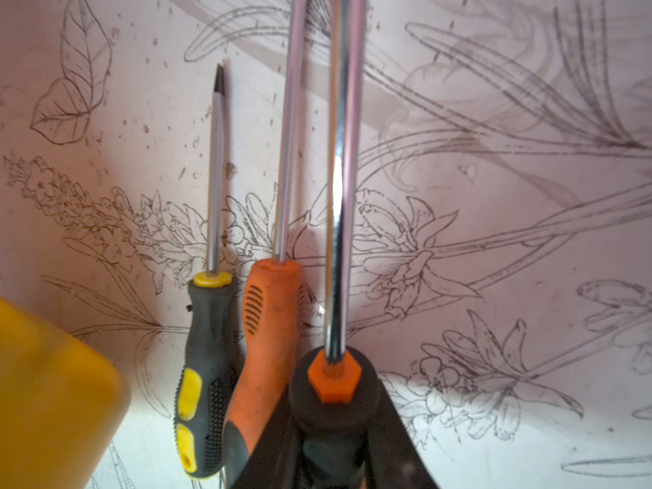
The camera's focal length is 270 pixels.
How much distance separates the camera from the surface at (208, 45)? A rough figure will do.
10 centimeters
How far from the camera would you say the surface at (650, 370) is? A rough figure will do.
8 centimeters
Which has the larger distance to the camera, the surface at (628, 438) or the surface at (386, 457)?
the surface at (628, 438)
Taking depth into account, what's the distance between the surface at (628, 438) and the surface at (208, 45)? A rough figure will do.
19 centimeters
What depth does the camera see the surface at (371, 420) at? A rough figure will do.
8 centimeters
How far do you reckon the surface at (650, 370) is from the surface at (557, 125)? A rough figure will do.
8 centimeters
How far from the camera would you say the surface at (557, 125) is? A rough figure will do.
8 centimeters
